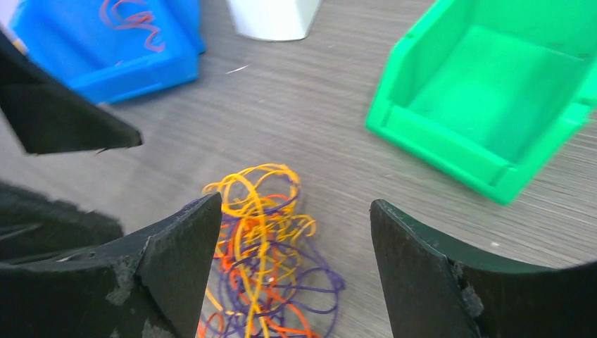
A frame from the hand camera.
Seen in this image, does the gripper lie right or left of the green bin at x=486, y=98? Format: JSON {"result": "left"}
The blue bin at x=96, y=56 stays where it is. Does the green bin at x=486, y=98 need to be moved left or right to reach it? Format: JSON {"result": "left"}
